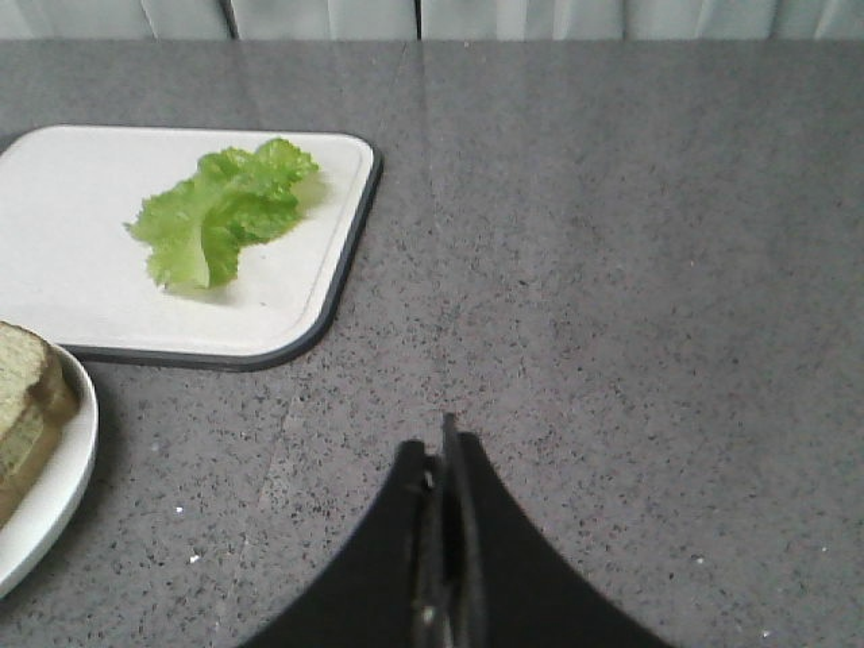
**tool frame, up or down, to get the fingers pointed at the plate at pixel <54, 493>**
Down.

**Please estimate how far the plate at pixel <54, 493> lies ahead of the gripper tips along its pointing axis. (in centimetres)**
17.0 centimetres.

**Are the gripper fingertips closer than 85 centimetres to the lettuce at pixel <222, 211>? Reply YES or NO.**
YES.

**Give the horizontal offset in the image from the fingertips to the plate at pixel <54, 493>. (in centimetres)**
Left by 18.2 centimetres.

